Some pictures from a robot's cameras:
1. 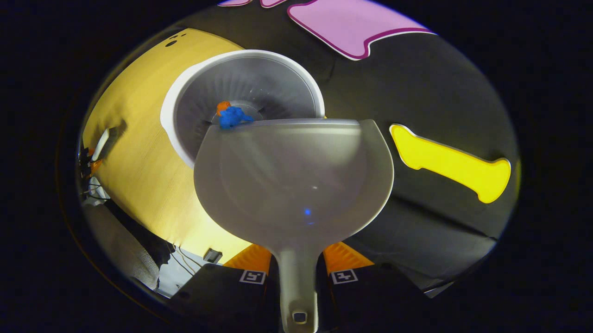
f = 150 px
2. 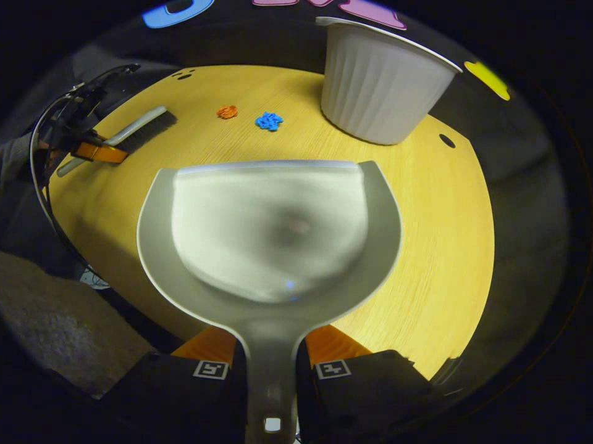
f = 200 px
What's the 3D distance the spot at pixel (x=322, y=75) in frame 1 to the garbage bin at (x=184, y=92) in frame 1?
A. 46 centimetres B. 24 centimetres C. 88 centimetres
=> B. 24 centimetres
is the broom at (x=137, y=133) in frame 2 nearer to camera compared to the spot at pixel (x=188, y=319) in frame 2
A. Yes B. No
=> B. No
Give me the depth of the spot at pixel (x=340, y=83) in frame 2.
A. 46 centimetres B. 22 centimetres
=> B. 22 centimetres
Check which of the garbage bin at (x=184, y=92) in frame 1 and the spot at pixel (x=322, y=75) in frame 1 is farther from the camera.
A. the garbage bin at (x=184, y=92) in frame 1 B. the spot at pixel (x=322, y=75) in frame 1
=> B. the spot at pixel (x=322, y=75) in frame 1
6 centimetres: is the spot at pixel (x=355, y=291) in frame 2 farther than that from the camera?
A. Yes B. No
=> A. Yes
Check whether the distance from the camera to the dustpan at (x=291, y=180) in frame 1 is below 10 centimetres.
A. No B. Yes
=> A. No
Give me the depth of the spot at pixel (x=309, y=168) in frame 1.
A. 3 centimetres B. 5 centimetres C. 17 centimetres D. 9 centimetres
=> C. 17 centimetres
